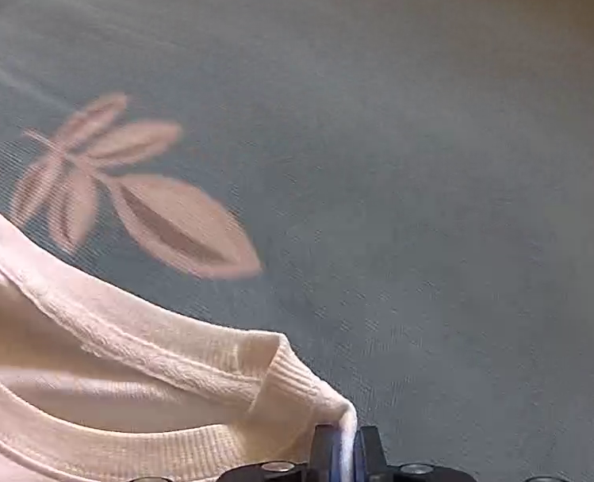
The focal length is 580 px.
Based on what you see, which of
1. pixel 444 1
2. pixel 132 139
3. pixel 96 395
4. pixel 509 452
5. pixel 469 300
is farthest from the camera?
pixel 444 1

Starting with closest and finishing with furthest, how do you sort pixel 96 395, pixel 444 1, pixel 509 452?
pixel 96 395 → pixel 509 452 → pixel 444 1

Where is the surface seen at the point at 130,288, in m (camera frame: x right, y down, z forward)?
(-0.059, 0.016, 0.203)

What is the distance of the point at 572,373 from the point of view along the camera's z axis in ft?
0.649

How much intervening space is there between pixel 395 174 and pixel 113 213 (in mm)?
113

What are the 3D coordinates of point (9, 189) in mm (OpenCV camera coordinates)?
(-119, -24, 225)

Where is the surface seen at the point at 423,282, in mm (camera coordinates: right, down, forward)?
(46, 15, 214)

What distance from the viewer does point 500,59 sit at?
295mm

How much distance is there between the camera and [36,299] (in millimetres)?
164

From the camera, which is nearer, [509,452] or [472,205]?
[509,452]

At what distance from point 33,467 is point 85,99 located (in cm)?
17.0

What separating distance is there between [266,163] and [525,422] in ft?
0.460

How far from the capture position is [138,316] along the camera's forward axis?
6.89 inches

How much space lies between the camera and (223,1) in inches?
11.90

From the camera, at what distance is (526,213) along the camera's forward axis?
236mm

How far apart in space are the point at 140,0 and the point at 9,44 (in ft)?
0.245

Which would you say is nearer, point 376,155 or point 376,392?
point 376,392

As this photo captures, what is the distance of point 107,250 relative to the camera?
21.1 cm

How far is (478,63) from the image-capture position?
0.291m

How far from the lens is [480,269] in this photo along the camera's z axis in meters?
0.219

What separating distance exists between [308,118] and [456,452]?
0.495 feet

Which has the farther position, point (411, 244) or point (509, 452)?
point (411, 244)

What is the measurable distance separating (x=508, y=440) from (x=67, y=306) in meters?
0.149
